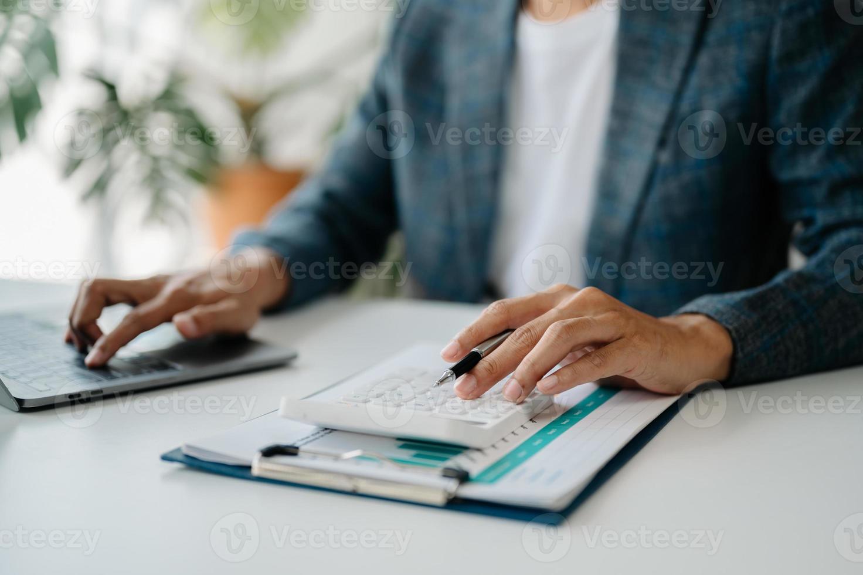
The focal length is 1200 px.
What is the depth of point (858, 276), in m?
0.974
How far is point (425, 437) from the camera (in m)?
0.704
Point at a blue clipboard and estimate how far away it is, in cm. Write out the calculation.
Pixel: (468, 505)
Edge pixels: (162, 457), (675, 415)
Size in the image = sqrt((675 - 162)^2 + (457 - 415)^2) = 515 px
True size ≈ 30.6 cm
Depth = focal length * true size / size in the image = 1200 * 30.6 / 515 = 71.3 cm
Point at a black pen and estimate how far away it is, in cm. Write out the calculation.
Pixel: (473, 357)
Edge pixels: (435, 386), (515, 330)
Size in the image = sqrt((515 - 435)^2 + (386 - 330)^2) = 98 px
True size ≈ 6.5 cm
Depth = focal length * true size / size in the image = 1200 * 6.5 / 98 = 79.6 cm
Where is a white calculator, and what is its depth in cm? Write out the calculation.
Pixel: (414, 404)
Edge pixels: (282, 399), (546, 406)
Size in the image = sqrt((546 - 282)^2 + (406 - 399)^2) = 264 px
True size ≈ 16.5 cm
Depth = focal length * true size / size in the image = 1200 * 16.5 / 264 = 75.0 cm
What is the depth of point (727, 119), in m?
1.166
